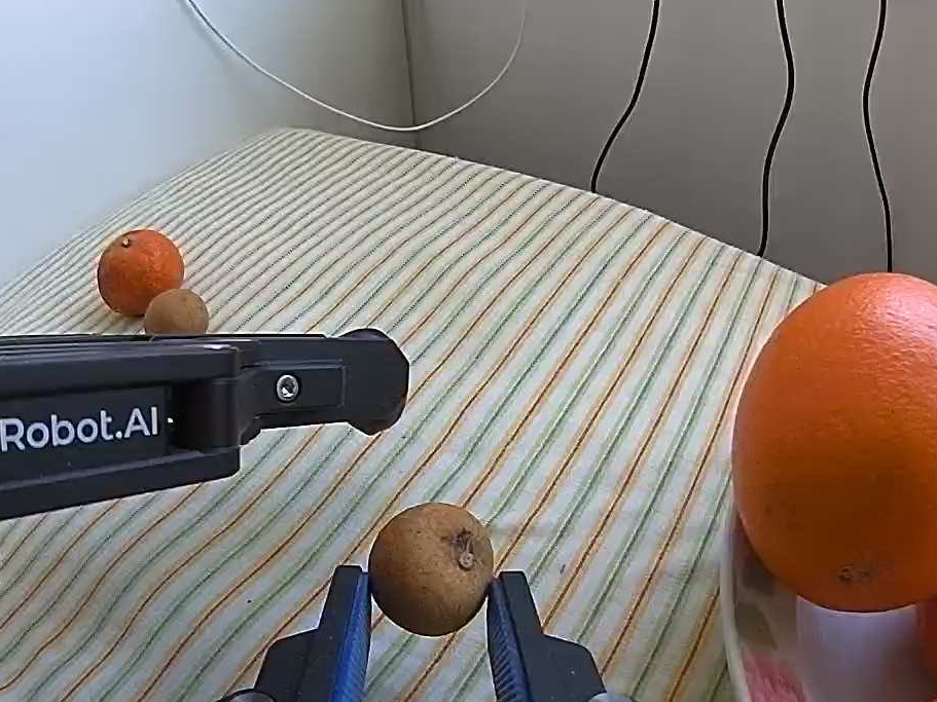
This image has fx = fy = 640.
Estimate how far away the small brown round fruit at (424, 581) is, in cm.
12.2
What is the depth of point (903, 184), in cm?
29.4
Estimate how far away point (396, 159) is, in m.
0.333
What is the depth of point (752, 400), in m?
0.112
